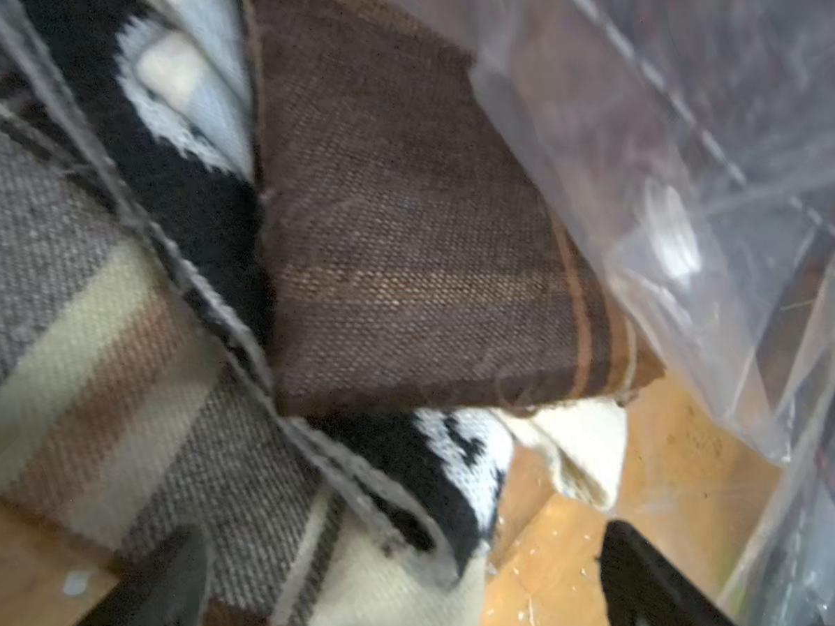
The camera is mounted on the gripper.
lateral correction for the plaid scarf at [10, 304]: Left
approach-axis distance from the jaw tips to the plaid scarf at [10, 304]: 39 millimetres
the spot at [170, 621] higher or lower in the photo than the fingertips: Lower
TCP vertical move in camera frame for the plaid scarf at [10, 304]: Up
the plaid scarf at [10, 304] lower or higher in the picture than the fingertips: Higher
